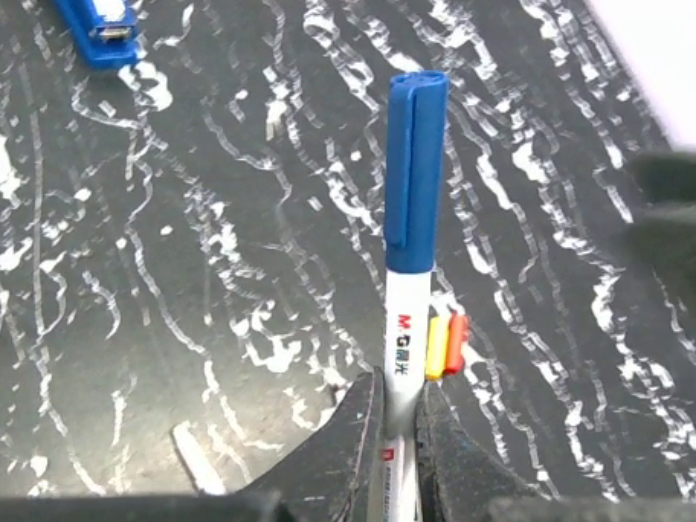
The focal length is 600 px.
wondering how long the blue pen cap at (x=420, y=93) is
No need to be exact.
40 millimeters

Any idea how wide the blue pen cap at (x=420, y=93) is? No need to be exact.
11 millimeters

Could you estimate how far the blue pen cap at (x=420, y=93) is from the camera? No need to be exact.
112 millimeters

